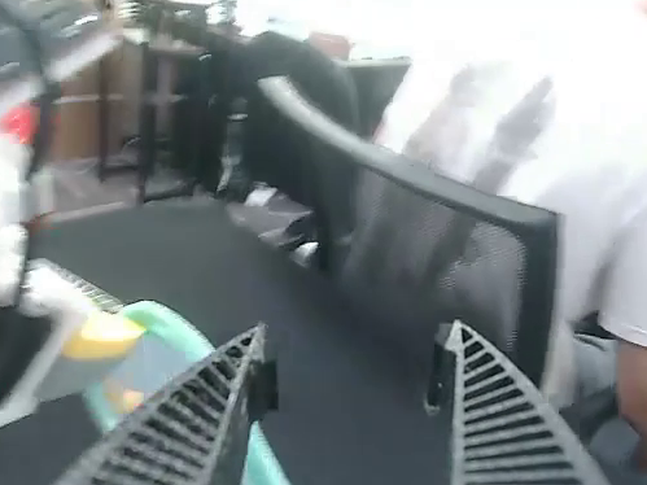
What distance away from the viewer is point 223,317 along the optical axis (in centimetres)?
56.4

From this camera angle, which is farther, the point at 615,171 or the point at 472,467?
the point at 615,171

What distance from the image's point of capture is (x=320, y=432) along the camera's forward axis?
0.457 m

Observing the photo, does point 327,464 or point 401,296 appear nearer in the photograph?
point 327,464

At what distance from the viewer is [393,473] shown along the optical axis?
432mm

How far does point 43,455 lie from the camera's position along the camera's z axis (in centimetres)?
40.2

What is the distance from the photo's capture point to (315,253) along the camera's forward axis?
693 millimetres

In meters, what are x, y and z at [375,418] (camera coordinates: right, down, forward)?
(0.042, 0.142, 0.478)

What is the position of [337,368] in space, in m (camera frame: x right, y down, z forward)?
(0.013, 0.112, 0.523)

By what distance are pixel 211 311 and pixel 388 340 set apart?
0.173 meters

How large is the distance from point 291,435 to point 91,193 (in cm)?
187.1

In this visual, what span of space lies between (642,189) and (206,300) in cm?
40.4

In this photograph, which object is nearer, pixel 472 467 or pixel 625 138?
pixel 472 467

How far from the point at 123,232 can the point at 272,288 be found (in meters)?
0.192

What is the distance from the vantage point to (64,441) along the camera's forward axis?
1.363ft

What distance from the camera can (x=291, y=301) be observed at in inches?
23.66

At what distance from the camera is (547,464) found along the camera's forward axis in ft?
0.288

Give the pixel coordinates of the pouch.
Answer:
(156, 327)
